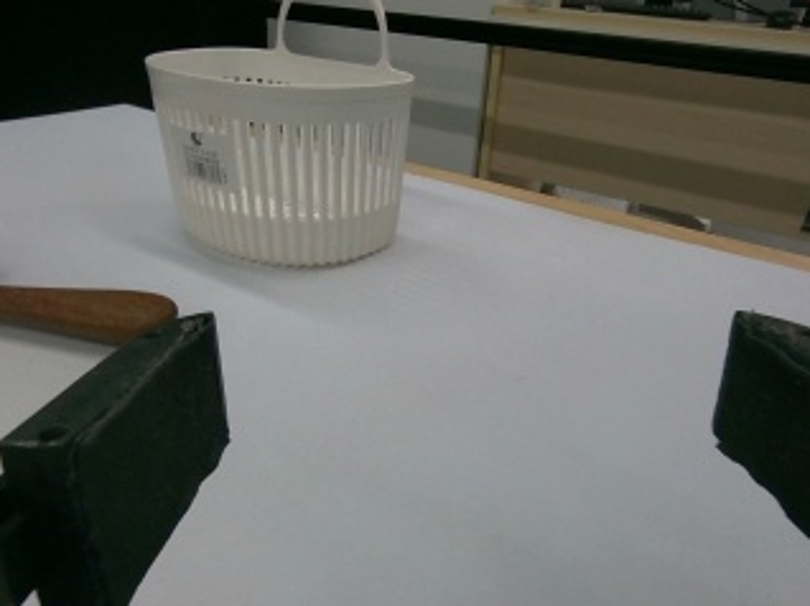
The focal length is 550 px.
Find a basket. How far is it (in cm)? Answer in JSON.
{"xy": [281, 154], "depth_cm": 28.4}
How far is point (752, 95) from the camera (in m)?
1.172
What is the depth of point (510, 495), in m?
0.187
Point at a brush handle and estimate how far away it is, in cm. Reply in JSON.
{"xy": [39, 306], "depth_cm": 23.9}
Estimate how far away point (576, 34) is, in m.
1.039
